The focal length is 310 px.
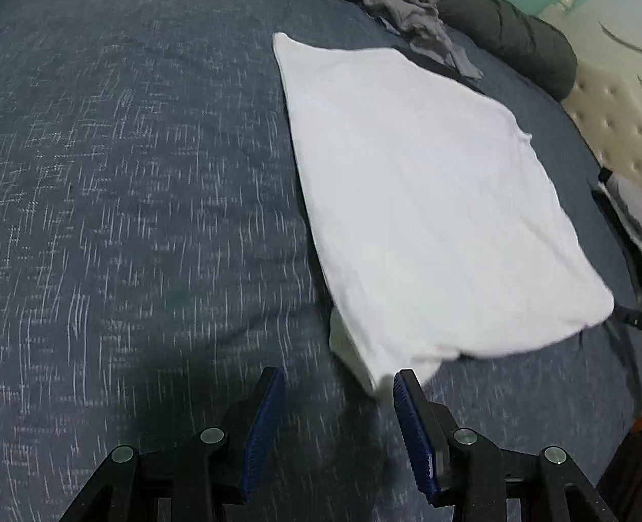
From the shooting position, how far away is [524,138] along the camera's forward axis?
424mm

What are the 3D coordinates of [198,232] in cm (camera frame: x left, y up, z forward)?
(7.0, 1.7, 17.3)

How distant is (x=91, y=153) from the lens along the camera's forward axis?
16.2 centimetres

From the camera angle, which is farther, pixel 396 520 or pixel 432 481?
pixel 396 520

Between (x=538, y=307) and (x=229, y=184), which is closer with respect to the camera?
(x=229, y=184)

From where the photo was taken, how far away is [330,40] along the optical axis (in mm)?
336

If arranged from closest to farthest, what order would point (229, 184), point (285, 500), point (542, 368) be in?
1. point (285, 500)
2. point (229, 184)
3. point (542, 368)

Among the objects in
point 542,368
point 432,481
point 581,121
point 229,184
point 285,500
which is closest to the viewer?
point 432,481

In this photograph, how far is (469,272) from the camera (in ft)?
0.770

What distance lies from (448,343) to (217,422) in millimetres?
151

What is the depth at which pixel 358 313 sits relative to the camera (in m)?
0.172

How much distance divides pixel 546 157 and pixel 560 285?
363 mm

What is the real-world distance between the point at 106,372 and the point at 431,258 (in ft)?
0.714

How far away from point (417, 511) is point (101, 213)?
0.858 ft

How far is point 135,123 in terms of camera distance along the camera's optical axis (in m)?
0.183

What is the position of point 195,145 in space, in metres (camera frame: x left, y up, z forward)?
(0.086, 0.080, 0.195)

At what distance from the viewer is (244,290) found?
169 mm

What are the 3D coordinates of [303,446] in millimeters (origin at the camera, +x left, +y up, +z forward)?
(10, -94, 142)

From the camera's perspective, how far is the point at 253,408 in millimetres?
86

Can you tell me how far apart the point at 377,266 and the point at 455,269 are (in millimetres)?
73

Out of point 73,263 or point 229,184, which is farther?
point 229,184

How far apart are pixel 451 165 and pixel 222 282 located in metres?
0.245

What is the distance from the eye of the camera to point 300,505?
127 mm
